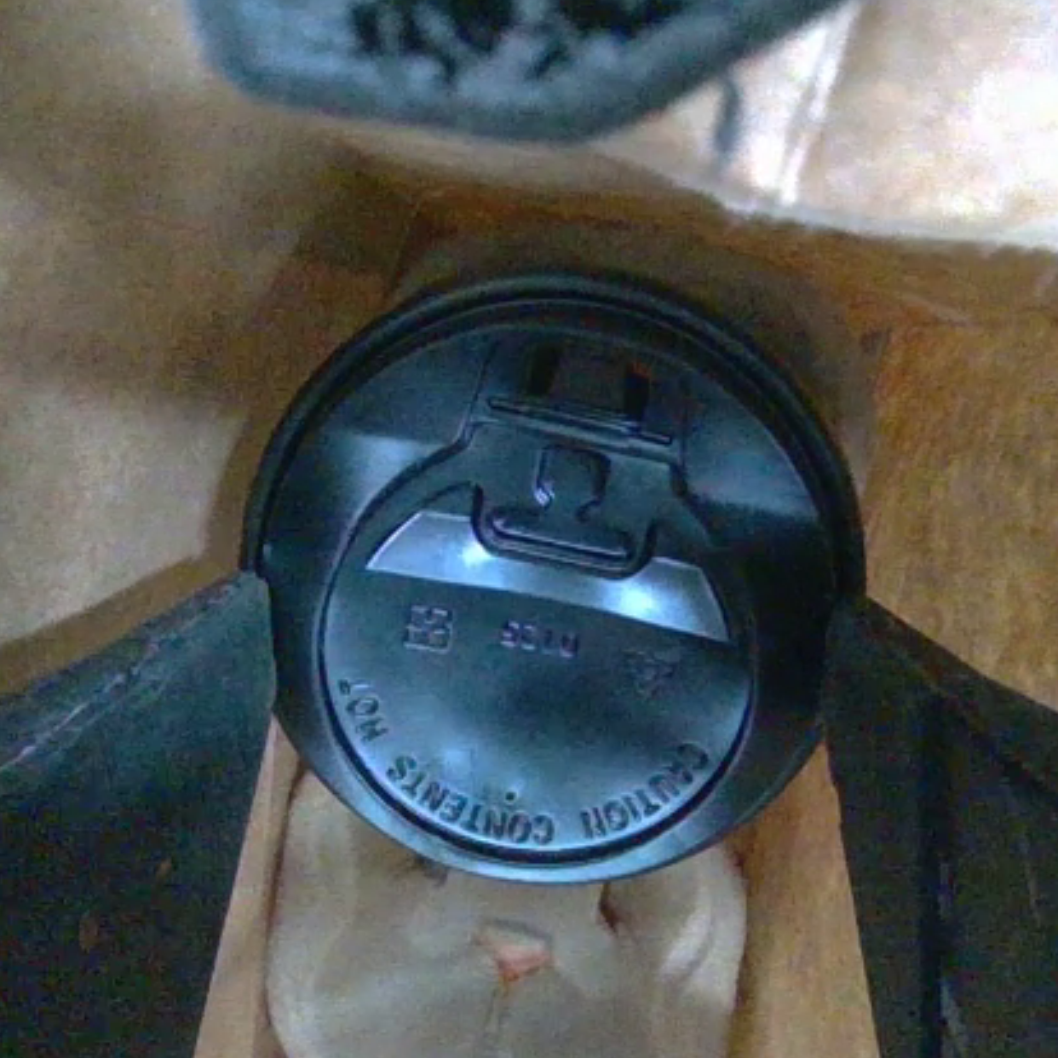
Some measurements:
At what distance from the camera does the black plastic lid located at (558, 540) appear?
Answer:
0.142 metres
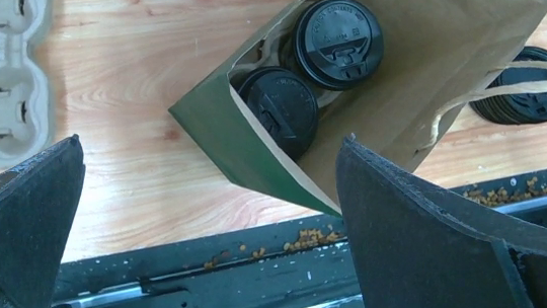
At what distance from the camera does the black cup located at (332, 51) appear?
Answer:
0.409 metres
